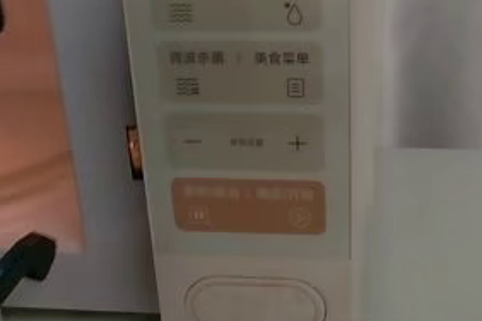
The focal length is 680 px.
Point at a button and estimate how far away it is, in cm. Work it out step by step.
Pixel: (248, 306)
Edge pixels: (187, 306), (325, 306)
Span in pixels = 325 - 187 = 138 px
Real span ≈ 5.7 cm
Distance = focal length * real span / span in pixels = 680 * 5.7 / 138 = 28.1 cm
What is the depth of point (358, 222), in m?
0.265
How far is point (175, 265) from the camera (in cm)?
27.0
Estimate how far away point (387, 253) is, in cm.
39.0
